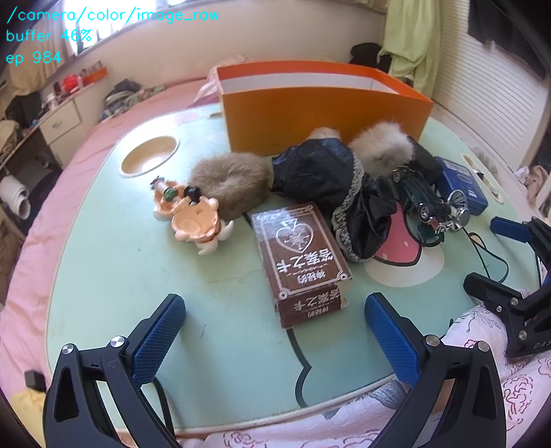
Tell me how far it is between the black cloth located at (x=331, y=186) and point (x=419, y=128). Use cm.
19.5
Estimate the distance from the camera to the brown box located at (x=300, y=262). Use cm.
10.1
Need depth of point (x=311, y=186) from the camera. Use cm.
12.1
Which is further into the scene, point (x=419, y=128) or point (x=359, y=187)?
point (x=419, y=128)
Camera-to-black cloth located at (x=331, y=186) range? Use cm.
11.7
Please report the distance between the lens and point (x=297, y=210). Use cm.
12.2
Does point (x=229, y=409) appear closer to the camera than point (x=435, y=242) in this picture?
Yes.
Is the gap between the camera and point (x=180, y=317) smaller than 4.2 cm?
No.
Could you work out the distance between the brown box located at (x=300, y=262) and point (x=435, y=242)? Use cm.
11.8
